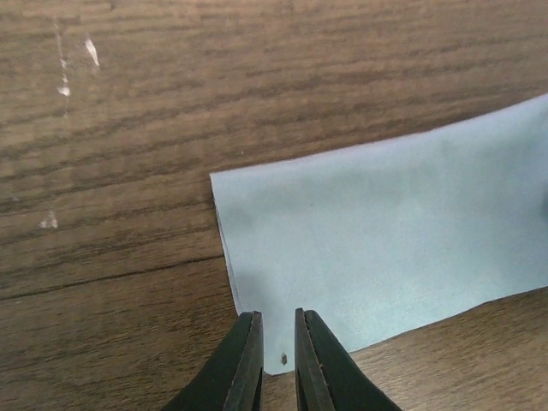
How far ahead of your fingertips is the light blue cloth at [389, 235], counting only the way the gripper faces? Moving straight along its axis, the tool tip reaches the level of the light blue cloth at [389, 235] after 3.7 centimeters.
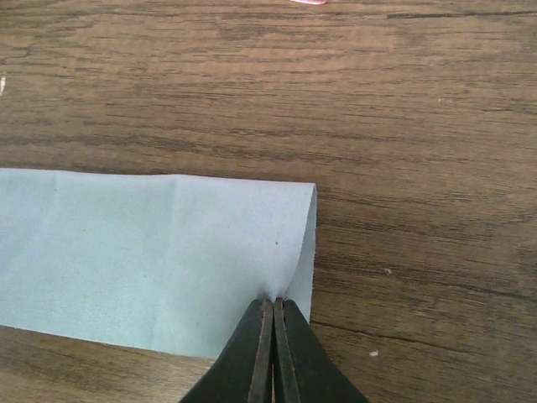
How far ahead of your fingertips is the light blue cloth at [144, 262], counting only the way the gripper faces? Moving straight along its axis, the tool tip reaches the level of the light blue cloth at [144, 262] after 3.0 centimeters.
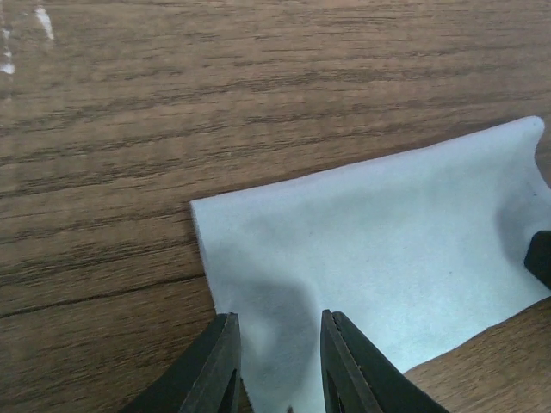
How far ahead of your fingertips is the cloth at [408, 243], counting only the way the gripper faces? Moving straight along its axis, the tool tip reaches the level of the cloth at [408, 243] after 3.0 centimeters.
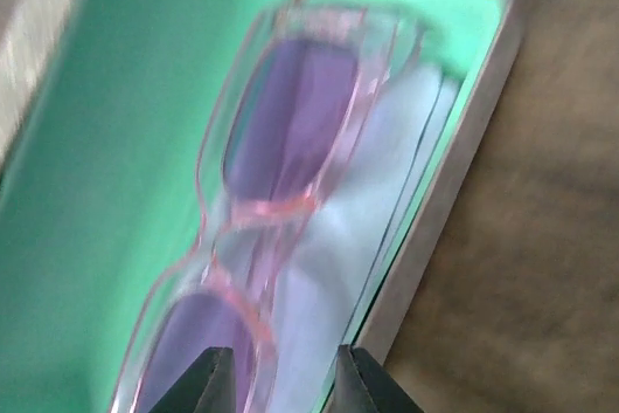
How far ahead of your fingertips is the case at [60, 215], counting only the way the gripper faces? Moving straight along its axis, the tool tip reaches the level of the case at [60, 215] after 3.4 centimeters.
